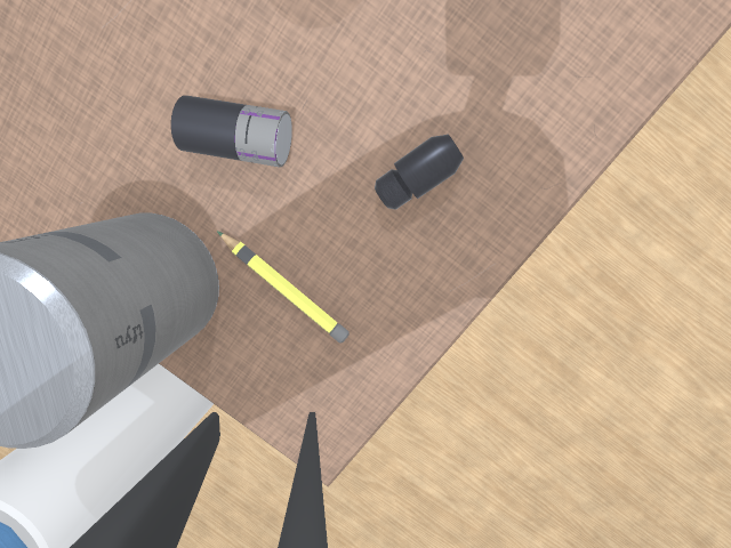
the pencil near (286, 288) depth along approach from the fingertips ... 11 cm
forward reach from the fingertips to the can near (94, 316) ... 2 cm
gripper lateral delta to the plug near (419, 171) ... 6 cm right
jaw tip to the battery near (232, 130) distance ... 13 cm
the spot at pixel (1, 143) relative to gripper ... 16 cm left, then 9 cm up, then 14 cm forward
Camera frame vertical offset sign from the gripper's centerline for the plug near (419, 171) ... up
